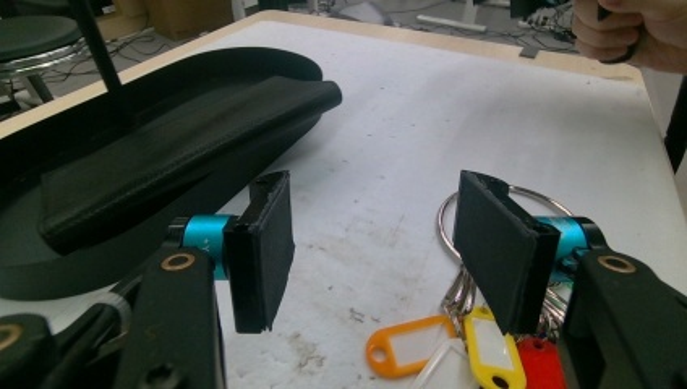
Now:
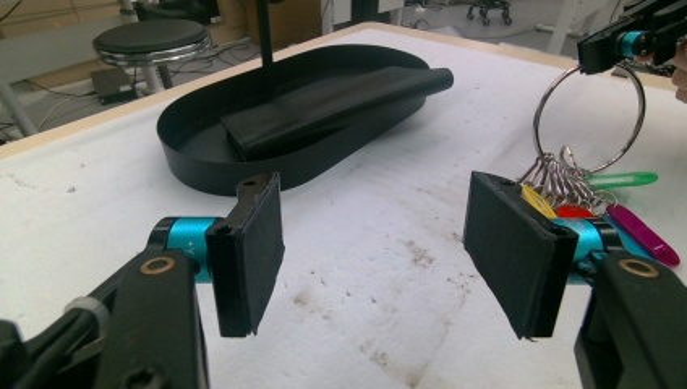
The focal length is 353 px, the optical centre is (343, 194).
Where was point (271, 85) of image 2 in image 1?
[127, 112]
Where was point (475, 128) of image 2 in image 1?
[379, 144]
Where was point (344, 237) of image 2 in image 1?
hidden
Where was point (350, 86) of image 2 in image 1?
[217, 113]
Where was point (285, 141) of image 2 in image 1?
[117, 215]
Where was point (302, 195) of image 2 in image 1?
hidden
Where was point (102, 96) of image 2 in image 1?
out of view
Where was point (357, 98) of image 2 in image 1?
[219, 134]
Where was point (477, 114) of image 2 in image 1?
[381, 123]
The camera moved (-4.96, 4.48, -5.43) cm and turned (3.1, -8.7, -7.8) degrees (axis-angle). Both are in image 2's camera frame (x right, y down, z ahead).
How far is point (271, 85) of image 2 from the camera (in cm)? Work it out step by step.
Same point in image 1: (127, 112)
Lens distortion: small
With the camera's turn undone = (127, 112) rotated by (-3.1, 8.7, 7.8) degrees = (207, 114)
Disparity in x = 207 - 271 = -64 px
Pixels from centre = 207 - 343 = -136 px
Depth = (focal length × move right - pixels from centre × move ahead) / disparity = (353 × (-4.96) - (-136) × (-5.43)) / (-64) = (-1750.88 - 738.48) / (-64) = -2489.36 / (-64) = 38.9 cm
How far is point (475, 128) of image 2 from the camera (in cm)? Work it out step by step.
Same point in image 1: (379, 144)
Lens distortion: small
With the camera's turn undone = (379, 144) rotated by (-3.1, 8.7, 7.8) degrees = (439, 171)
Disparity in y = 171 - 128 = 43 px
Pixels from centre = 171 - 194 = -23 px
Depth = (focal length × move down - pixels from centre × move ahead) / disparity = (353 × 4.48 - (-23) × (-5.43)) / 43 = (1581.44 - 124.89) / 43 = 1456.55 / 43 = 33.9 cm
